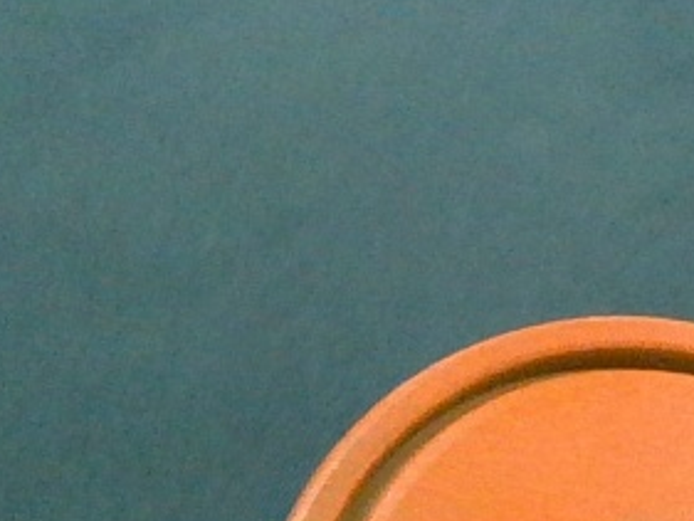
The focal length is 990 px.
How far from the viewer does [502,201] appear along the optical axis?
36.4 cm

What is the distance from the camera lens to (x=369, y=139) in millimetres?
405

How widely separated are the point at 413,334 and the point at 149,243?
0.346 feet

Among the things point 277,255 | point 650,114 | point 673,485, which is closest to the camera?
point 673,485

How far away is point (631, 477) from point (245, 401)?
0.763ft

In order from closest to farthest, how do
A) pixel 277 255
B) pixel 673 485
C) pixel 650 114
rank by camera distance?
pixel 673 485
pixel 277 255
pixel 650 114

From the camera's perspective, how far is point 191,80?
1.495 feet

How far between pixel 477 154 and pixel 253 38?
145mm

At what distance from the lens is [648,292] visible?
31.6 cm

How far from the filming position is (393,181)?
1.241 ft

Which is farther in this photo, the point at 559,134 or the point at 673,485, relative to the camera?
the point at 559,134

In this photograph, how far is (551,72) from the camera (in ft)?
1.441

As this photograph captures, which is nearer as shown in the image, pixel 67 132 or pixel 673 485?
pixel 673 485

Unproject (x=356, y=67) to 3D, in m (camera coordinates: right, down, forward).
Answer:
(0.005, -0.083, 0.455)

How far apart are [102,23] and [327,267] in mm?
230

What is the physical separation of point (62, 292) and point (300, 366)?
90 mm

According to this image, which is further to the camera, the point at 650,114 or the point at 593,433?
the point at 650,114

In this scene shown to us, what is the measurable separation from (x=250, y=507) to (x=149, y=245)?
0.128 m

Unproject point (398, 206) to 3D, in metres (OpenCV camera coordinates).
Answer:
(0.019, -0.019, 0.366)

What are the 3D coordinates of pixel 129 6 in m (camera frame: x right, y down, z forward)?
(-0.105, -0.122, 0.521)

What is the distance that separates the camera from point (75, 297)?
33.6 centimetres

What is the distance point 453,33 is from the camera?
18.74 inches

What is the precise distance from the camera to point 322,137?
40.9 centimetres
